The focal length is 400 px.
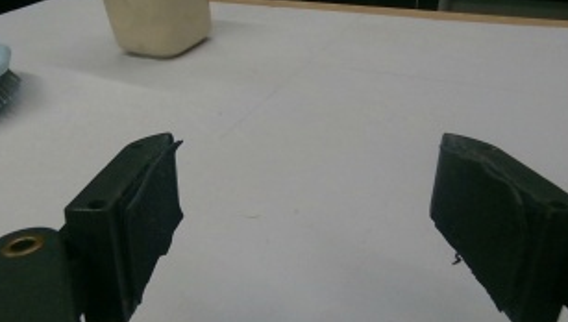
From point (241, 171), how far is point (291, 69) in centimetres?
14.4

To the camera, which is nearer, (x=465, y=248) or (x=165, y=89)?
(x=465, y=248)

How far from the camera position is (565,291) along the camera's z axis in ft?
0.23

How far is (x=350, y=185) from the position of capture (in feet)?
0.71

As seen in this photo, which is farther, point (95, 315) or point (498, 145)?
point (498, 145)

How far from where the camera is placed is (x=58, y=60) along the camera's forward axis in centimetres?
40.1

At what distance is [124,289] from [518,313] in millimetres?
72

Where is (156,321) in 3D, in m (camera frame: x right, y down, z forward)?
(-0.050, 0.063, 0.157)

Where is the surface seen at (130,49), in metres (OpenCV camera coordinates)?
(-0.151, -0.110, 0.388)

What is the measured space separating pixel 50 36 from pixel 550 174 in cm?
52.0

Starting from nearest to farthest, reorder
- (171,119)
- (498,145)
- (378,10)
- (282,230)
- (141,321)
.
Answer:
(141,321) < (282,230) < (498,145) < (171,119) < (378,10)

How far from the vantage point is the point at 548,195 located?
7.1 cm

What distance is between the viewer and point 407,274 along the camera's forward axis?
0.17 m

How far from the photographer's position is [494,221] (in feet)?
0.26

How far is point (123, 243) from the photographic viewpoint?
2.74 inches

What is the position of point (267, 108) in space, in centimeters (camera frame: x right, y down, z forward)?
(-1.2, -3.8, 29.2)

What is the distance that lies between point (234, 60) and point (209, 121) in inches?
4.34

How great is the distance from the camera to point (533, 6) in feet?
4.74

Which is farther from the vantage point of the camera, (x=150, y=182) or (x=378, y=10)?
(x=378, y=10)

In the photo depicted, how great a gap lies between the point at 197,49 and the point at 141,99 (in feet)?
0.36

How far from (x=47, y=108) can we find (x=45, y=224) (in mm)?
149

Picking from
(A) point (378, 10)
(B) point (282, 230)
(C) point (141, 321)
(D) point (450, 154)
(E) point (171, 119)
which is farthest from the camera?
(A) point (378, 10)

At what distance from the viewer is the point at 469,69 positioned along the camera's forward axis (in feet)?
1.06
